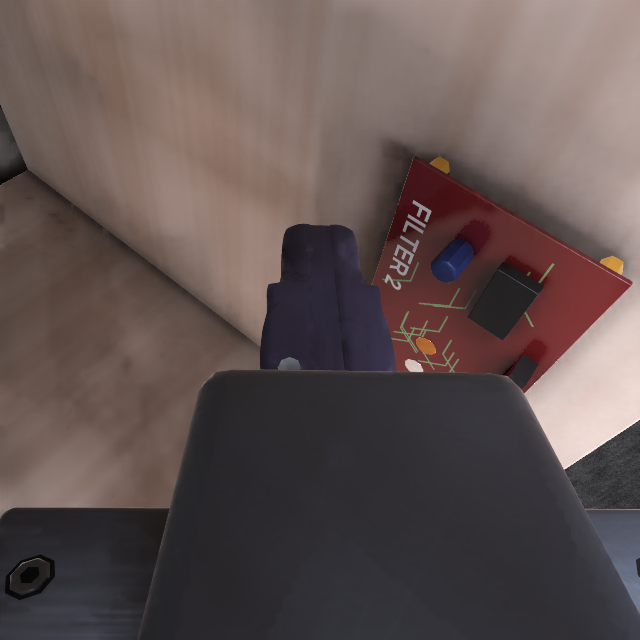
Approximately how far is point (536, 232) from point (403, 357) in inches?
3.15

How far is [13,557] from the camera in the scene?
0.057m

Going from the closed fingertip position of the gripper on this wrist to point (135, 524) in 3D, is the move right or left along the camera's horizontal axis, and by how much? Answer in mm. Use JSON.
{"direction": "left", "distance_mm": 21}

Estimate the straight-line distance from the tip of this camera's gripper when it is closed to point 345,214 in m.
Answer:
0.022

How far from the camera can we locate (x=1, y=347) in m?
0.278

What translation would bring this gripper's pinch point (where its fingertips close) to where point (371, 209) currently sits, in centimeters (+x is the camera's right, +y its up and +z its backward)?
(1.7, 1.4, -0.5)

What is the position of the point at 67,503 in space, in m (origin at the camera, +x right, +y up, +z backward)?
(-0.114, -0.083, -0.240)

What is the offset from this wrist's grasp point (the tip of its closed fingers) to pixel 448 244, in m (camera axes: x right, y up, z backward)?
(0.035, -0.002, 0.023)

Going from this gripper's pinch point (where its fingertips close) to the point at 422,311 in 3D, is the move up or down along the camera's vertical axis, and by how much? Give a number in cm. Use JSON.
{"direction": "down", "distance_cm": 1.9}

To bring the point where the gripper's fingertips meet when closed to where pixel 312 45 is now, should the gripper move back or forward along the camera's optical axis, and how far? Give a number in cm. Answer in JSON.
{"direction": "back", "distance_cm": 2.1}

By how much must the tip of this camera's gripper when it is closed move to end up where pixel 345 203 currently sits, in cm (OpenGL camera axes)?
(0.9, 1.7, -1.1)

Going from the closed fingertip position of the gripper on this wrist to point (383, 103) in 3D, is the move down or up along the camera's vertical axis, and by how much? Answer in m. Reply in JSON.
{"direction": "up", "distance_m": 0.036}

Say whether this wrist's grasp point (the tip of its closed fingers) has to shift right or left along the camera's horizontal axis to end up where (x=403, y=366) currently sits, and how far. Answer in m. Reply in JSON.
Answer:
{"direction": "right", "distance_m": 0.032}

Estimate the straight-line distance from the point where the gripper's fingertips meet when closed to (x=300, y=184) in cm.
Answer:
3.3

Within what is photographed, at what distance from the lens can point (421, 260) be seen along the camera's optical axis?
15.9cm

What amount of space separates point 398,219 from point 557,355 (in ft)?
0.192

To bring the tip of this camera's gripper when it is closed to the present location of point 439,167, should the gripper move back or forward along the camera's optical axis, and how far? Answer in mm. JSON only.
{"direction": "back", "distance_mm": 27}

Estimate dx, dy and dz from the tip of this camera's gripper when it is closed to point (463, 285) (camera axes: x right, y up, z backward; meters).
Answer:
(0.042, -0.012, 0.013)

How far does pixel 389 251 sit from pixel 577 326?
0.188ft

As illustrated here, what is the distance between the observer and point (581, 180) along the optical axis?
4.84 inches
